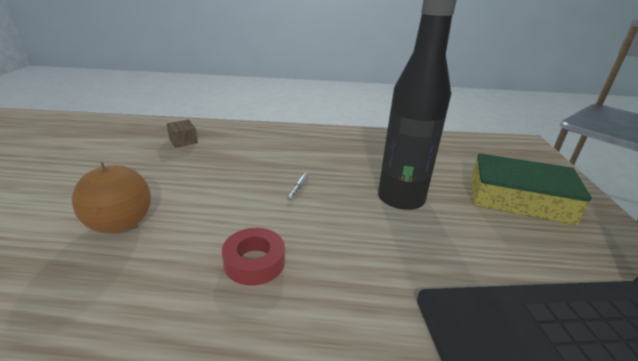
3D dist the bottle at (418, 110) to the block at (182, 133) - 36 centimeters
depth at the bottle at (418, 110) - 38 centimeters
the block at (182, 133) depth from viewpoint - 55 centimeters
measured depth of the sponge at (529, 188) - 42 centimeters
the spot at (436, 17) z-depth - 34 centimeters
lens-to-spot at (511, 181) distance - 43 centimeters
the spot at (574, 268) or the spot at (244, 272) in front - the spot at (244, 272)
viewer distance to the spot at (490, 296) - 32 centimeters
